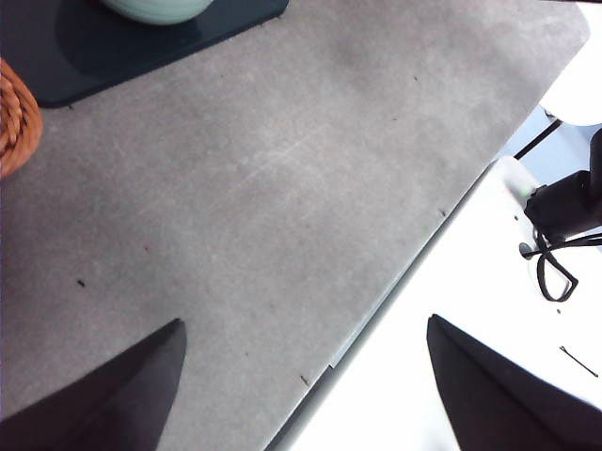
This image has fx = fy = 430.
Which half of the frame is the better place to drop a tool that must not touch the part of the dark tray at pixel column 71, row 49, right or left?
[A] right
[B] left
[A] right
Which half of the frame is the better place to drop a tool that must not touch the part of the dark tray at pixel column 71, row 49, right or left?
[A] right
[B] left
[A] right
